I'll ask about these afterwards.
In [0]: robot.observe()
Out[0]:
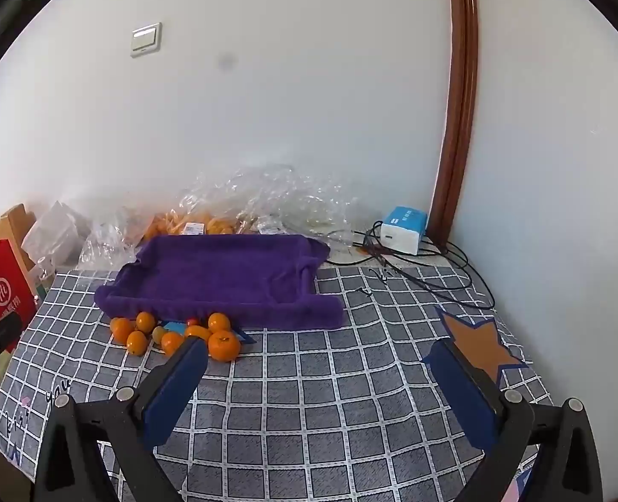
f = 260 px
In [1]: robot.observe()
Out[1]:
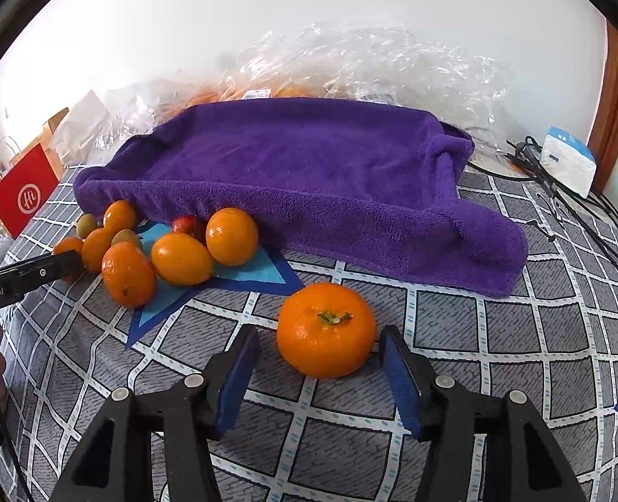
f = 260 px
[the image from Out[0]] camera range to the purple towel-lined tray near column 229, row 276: 45.4 centimetres
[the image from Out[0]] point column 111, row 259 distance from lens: 44.9 centimetres
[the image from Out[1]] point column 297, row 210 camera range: 14.3 centimetres
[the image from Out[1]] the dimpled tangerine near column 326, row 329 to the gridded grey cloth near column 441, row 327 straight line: 6.7 centimetres
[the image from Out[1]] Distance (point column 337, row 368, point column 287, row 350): 2.1 centimetres
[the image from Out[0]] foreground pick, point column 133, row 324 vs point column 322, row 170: point column 133, row 324
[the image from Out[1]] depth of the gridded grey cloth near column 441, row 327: 11.8 centimetres
